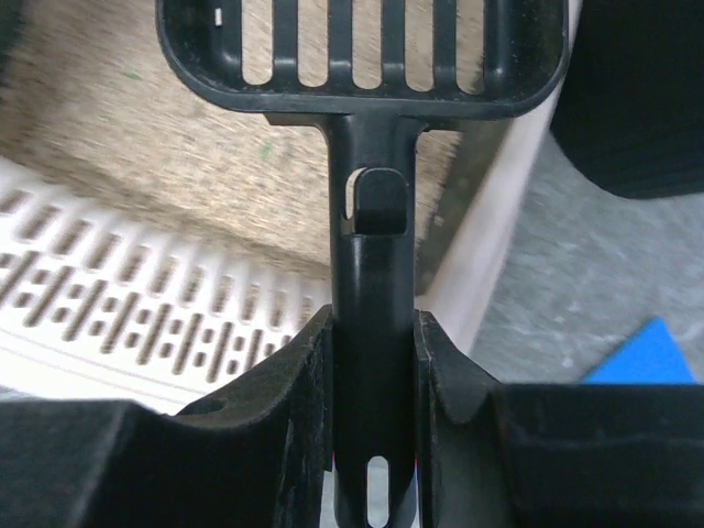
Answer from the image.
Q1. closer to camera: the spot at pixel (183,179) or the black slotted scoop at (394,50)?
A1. black slotted scoop at (394,50)

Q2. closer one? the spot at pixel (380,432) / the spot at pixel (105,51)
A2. spot at pixel (380,432)

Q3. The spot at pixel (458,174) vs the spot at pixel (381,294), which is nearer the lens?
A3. spot at pixel (381,294)

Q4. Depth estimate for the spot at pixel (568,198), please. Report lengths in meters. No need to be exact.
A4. 0.34

